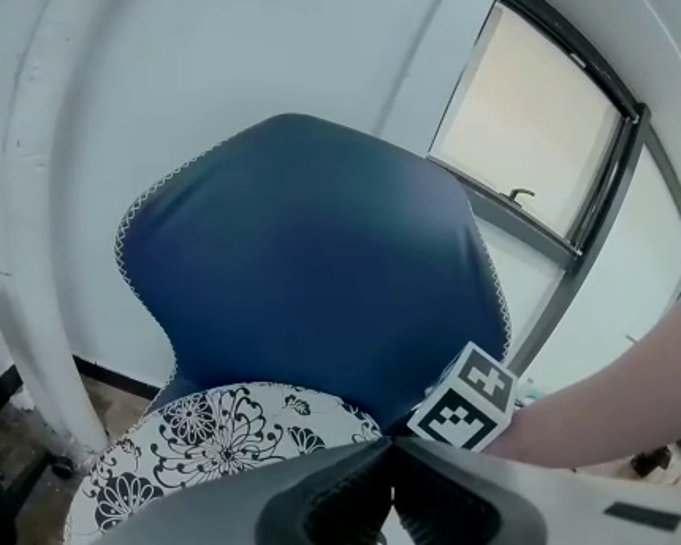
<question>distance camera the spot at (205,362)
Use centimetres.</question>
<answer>30.8</answer>
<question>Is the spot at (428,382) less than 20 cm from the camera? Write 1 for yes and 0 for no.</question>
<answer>0</answer>
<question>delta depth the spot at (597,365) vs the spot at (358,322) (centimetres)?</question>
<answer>65.7</answer>
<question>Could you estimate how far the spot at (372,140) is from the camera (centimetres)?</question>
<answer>28.6</answer>
